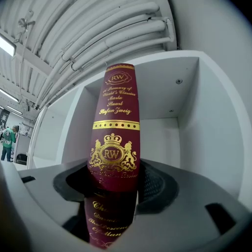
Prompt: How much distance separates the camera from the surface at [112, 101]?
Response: roughly 7.8 cm

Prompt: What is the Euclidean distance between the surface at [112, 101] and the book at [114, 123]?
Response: roughly 2.7 cm

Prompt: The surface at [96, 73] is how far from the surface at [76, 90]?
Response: roughly 83.0 cm

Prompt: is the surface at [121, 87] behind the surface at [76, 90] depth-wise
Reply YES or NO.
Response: NO

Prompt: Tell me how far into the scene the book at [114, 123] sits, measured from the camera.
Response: roughly 7.0 cm

